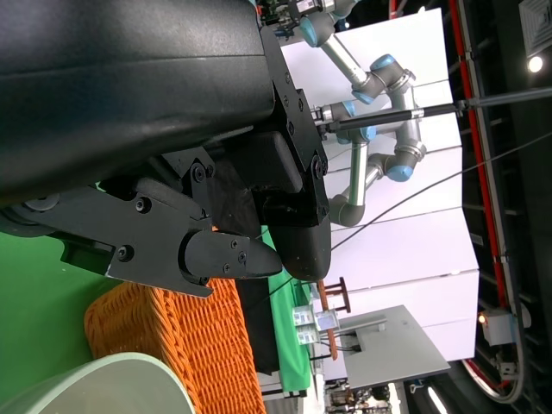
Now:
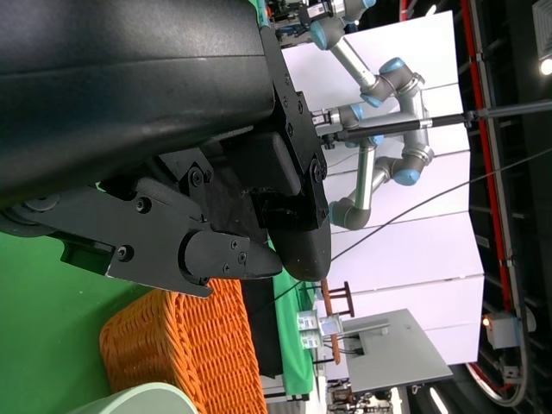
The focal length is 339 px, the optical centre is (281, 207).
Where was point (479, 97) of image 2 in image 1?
[470, 95]
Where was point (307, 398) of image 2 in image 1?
[304, 395]
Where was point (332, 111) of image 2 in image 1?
[324, 108]
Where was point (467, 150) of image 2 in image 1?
[458, 146]
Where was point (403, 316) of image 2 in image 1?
[399, 313]
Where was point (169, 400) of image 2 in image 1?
[151, 374]
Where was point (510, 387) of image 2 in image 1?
[507, 384]
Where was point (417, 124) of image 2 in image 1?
[409, 114]
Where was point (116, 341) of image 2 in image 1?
[101, 320]
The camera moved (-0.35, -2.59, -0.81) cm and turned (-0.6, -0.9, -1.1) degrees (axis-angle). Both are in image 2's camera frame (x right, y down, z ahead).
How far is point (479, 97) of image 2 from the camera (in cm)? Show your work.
In image 1: (470, 95)
Lens distortion: small
Without the rotation = (470, 95) rotated by (0.6, 0.9, 1.1) degrees = (480, 94)
Parallax in y = 94 - 97 = -3 px, too small to triangulate
Depth ≈ 435.1 cm
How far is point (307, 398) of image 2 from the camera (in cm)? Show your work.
In image 1: (304, 395)
Lens distortion: small
Without the rotation = (304, 395) rotated by (0.6, 0.9, 1.1) degrees = (306, 391)
Parallax in y = 391 - 398 = -7 px, too small to triangulate
Depth ≈ 94.6 cm
